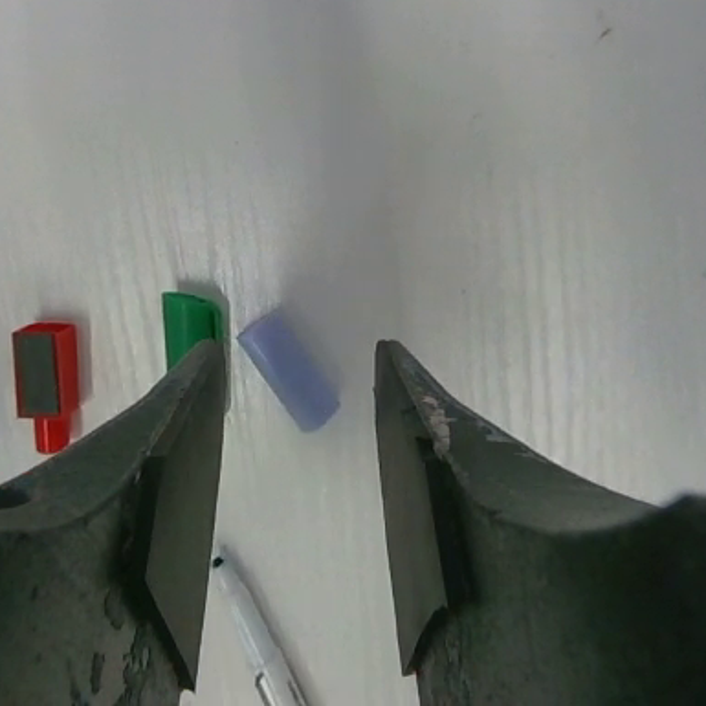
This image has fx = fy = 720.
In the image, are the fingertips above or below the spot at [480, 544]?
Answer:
Above.
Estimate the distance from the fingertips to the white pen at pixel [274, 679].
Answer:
4.1 inches.
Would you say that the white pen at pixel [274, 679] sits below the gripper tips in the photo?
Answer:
Yes.
